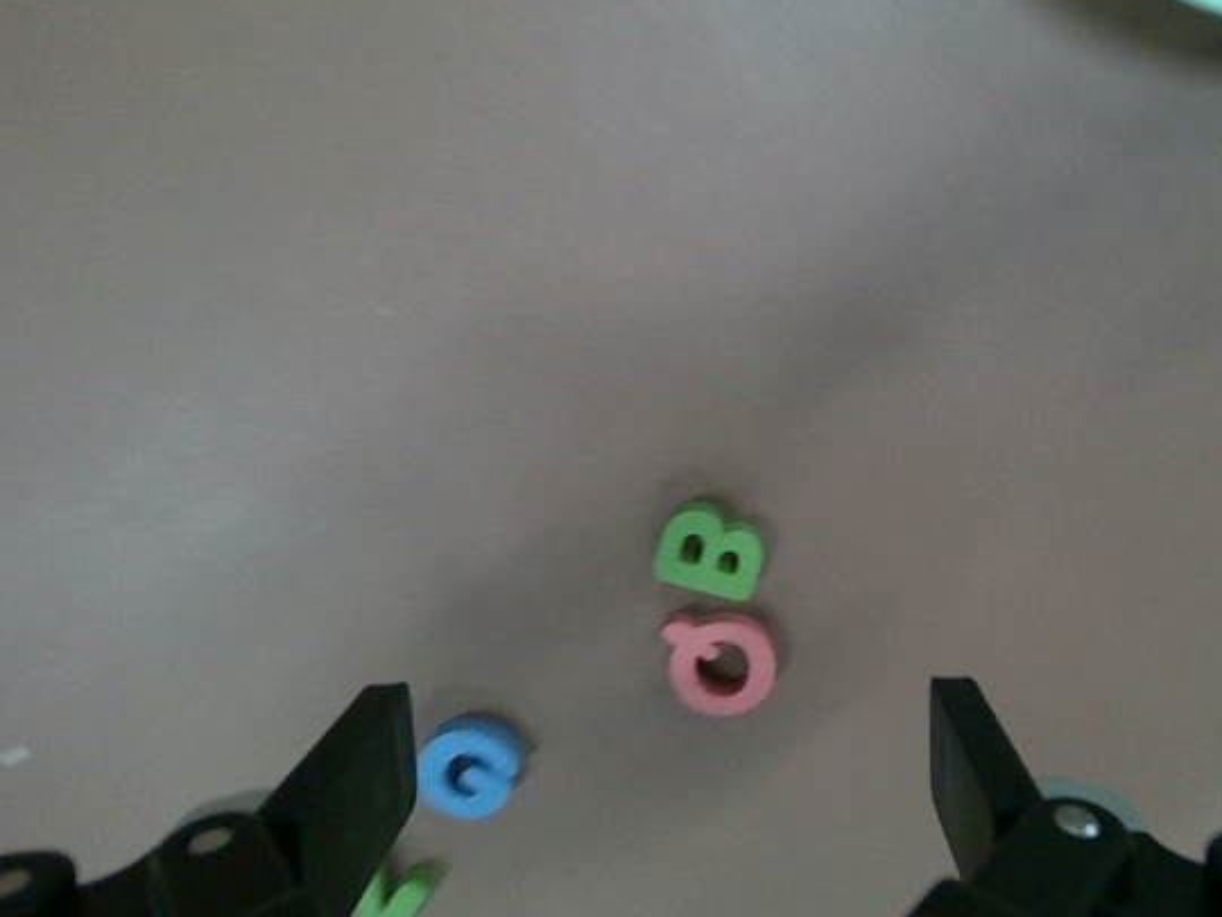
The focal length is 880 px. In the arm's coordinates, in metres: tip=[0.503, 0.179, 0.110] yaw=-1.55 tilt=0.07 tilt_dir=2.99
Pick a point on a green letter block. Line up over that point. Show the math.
Green letter block: at (707, 553)
Going straight down, the gripper lands at: (694, 514)
Gap right in the picture ~ 0.004 m
Gap up in the picture ~ -0.012 m
Picture right, in the arm's axes = (cos(yaw), sin(yaw)) = (cos(-1.55), sin(-1.55)) = (0.021, -1.000)
Picture up, in the arm's axes = (-sin(yaw), cos(yaw)) = (1.000, 0.021)
Move = gap right * picture right + gap up * picture up = 0.004 * (0.021, -1.000) + (-0.012) * (1.000, 0.021) = (-0.012, -0.004) m
Target = tip + move = (0.503, 0.179) + (-0.012, -0.004) = (0.491, 0.175) m
Length of the move = sqrt((-0.012)**2 + (-0.004)**2) = 0.013 m
Already lined up (within 0.02 m)? 0.013 < 0.02, so yes
